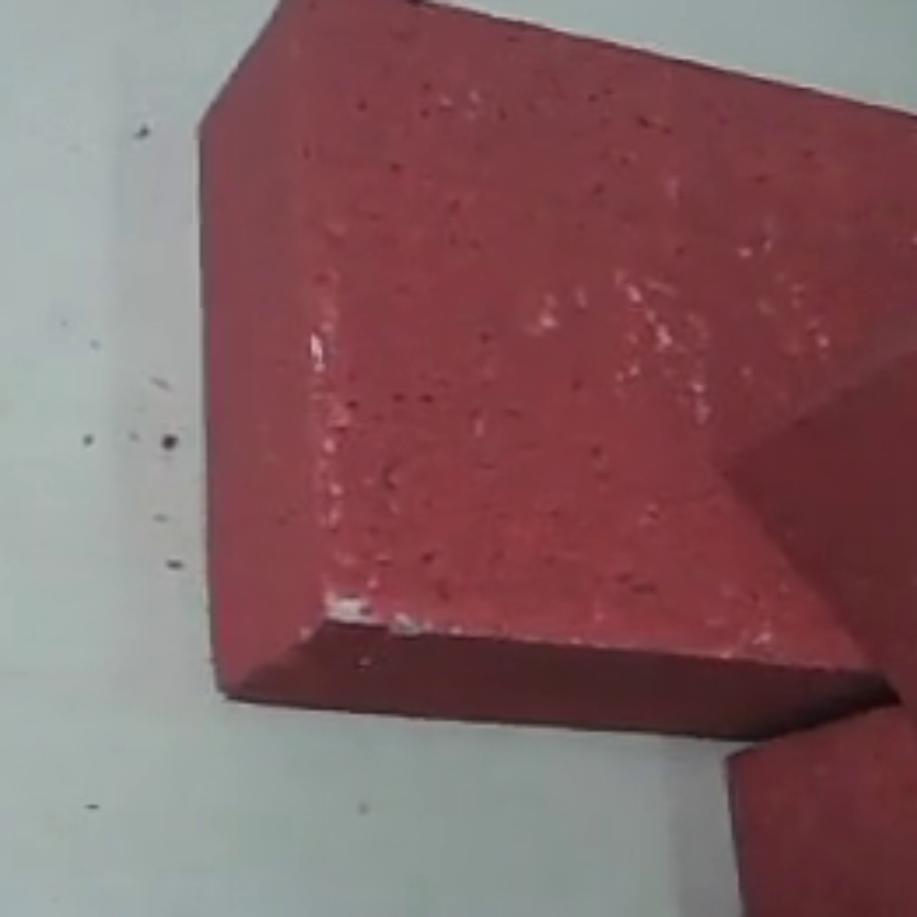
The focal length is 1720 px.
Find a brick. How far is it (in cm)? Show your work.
Pixel: (530, 271)
Endpoints: (505, 718), (656, 56)
Size in the image = √((656 - 505)² + (718 - 56)²) = 679 px
Physical size ≈ 12.4 cm
Depth = focal length × physical size / size in the image = 1720 × 12.4 / 679 = 31.4 cm
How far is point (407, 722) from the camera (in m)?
0.31
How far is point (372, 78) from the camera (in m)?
0.29
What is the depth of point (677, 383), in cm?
29.7
